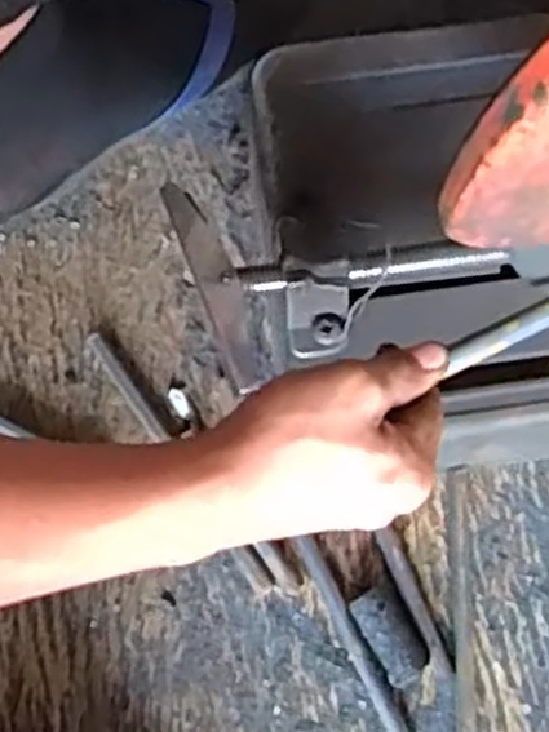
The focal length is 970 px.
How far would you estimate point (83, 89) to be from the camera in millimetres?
599

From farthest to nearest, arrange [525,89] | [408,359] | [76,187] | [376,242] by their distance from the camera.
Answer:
[76,187] > [376,242] > [408,359] > [525,89]

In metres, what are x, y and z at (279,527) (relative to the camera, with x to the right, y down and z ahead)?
(0.002, 0.065, 0.384)

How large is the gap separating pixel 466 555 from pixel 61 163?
0.338 metres

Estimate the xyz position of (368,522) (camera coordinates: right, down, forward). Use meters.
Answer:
(0.039, 0.065, 0.398)

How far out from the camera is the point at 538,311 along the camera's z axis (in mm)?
420

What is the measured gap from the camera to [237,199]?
2.149 feet

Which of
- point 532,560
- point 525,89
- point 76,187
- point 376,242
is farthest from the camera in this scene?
point 76,187

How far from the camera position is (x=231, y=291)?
520 millimetres

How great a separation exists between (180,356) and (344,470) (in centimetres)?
26.9

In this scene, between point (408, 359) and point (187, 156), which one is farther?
point (187, 156)

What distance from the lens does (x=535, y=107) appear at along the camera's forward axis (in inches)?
10.85

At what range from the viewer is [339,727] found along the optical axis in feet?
1.793

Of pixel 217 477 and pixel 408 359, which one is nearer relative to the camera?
pixel 217 477

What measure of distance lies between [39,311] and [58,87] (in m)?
0.136

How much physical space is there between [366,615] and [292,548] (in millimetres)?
61

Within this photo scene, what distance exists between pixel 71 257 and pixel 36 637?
0.243 m

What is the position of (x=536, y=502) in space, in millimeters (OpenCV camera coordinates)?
(162, 84, 586)

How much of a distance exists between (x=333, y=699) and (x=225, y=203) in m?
0.326

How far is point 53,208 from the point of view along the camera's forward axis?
2.145 feet

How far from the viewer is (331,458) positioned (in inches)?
14.36

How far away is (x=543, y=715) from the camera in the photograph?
545mm

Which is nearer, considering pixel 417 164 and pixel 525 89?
pixel 525 89
